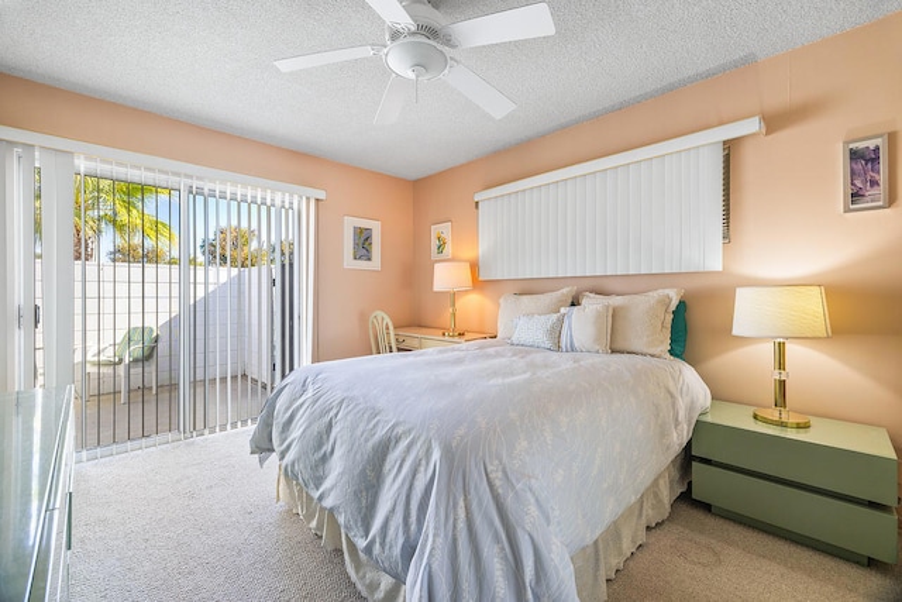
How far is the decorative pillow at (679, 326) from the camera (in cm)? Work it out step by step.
Endpoints: (681, 300), (677, 358)
Actual span ~ 37.2 cm
Span in pixels = sqrt((681 - 677)**2 + (358 - 300)**2) = 58 px
Focal length ~ 390 px
Distance = focal length * actual span / span in pixels = 390 * 37.2 / 58 = 250.1 cm
